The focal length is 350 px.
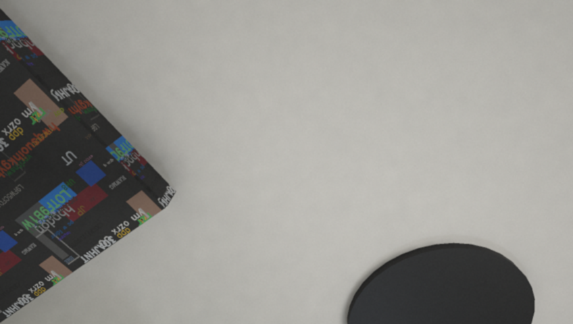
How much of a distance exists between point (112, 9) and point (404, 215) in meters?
0.144

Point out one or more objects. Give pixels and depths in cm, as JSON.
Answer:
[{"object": "coaster", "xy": [444, 289], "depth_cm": 17.1}]

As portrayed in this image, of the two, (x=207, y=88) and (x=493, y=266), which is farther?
(x=493, y=266)

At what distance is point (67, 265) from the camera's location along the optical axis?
15.3cm

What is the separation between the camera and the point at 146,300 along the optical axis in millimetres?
179

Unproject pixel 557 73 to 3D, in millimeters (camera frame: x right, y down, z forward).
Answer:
(104, -34, 135)

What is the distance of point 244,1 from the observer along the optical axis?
0.124 m

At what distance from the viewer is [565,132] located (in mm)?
144

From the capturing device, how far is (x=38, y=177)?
13.7 centimetres

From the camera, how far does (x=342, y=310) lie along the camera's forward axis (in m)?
0.182

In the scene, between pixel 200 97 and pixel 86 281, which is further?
pixel 86 281

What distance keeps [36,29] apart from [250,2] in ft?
0.258

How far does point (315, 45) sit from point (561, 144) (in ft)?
0.365

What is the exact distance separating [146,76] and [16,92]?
0.143 ft

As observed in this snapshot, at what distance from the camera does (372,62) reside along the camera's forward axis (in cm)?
13.3

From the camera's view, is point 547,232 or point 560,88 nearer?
point 560,88

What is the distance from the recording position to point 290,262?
0.170 m

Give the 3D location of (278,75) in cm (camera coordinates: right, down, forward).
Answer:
(-0.3, -3.3, 13.4)
